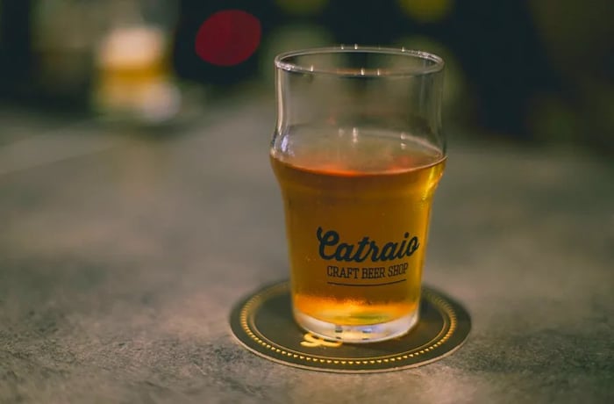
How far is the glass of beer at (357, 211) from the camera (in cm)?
40.3
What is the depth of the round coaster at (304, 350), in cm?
40.4
